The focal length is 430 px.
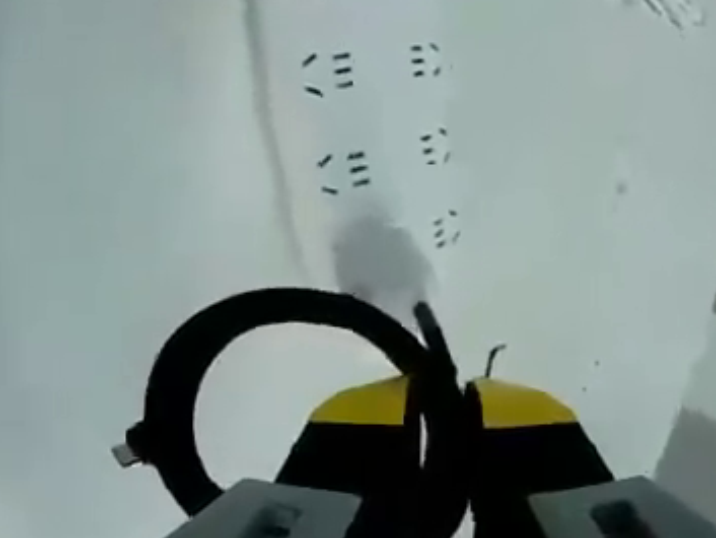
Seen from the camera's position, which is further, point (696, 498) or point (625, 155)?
point (696, 498)

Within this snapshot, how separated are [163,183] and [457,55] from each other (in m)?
0.182

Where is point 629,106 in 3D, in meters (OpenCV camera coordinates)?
(0.271, -0.159, 0.346)

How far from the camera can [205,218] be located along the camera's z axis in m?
0.194

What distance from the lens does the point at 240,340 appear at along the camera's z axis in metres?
0.220

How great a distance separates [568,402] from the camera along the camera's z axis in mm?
438

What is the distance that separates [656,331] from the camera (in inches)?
21.68

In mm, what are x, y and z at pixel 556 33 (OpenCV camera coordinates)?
(148, -179, 267)

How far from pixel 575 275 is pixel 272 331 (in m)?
0.282

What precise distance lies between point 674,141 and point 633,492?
1.801 feet

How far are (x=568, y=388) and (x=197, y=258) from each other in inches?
15.91

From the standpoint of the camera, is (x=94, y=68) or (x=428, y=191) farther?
(x=428, y=191)

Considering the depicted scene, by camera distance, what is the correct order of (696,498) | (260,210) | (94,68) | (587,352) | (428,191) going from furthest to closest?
(696,498) > (587,352) > (428,191) > (260,210) > (94,68)

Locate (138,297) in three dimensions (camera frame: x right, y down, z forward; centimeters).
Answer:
(-10.6, 1.7, 18.8)

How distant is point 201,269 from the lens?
200mm

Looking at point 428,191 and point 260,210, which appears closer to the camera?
point 260,210

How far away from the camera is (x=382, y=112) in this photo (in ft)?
0.722

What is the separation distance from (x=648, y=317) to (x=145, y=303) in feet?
1.985

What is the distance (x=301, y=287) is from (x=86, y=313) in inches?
4.53

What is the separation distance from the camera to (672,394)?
750 millimetres

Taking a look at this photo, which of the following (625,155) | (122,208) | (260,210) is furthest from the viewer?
(625,155)

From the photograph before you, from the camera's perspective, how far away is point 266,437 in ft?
0.806

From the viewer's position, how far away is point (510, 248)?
303 mm
